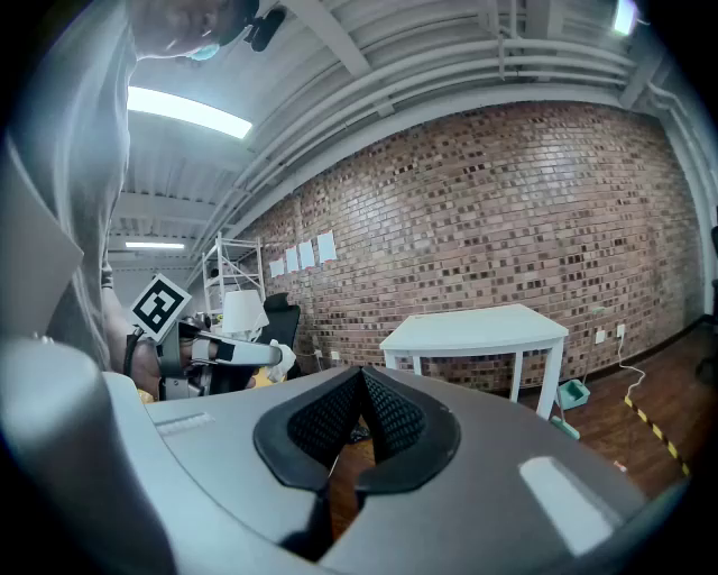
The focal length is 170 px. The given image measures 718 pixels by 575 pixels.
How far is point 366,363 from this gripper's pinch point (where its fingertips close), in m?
1.56

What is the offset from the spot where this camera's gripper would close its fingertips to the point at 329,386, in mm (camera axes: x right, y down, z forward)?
(-9, 0, -29)

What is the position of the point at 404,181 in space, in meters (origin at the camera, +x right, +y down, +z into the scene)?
(0.357, -0.846, 1.251)

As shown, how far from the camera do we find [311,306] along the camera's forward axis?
5.972ft

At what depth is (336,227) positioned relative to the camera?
5.278 feet

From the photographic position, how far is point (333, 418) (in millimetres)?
75

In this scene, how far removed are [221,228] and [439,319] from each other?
3980mm

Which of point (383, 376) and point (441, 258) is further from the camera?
point (441, 258)

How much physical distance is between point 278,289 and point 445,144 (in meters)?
2.39

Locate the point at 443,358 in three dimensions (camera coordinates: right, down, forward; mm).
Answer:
(634, 575, 1165)

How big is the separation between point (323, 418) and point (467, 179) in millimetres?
1497

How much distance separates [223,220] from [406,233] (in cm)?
324.1

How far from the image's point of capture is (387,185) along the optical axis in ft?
4.35

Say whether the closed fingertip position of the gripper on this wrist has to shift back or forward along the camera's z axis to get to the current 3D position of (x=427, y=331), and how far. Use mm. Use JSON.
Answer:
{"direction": "forward", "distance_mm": 713}

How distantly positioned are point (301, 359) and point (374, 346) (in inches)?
42.36

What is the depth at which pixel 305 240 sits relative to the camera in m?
1.82

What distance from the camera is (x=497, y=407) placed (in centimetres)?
5.1

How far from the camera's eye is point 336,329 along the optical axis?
1662 millimetres

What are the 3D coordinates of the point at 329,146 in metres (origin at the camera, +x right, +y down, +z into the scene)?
(-0.358, -1.545, 1.581)

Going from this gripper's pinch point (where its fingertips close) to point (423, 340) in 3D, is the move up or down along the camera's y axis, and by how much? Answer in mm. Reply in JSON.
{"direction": "down", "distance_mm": 201}

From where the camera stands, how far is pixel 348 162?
1.51m

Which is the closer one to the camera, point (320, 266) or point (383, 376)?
point (383, 376)

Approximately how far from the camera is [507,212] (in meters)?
0.90

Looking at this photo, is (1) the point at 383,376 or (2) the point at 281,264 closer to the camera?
(1) the point at 383,376

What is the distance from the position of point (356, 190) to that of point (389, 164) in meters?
0.39

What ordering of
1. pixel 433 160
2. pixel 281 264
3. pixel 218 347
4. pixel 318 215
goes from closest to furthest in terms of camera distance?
pixel 218 347 < pixel 433 160 < pixel 318 215 < pixel 281 264

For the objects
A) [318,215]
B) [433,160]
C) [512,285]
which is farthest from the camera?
[318,215]
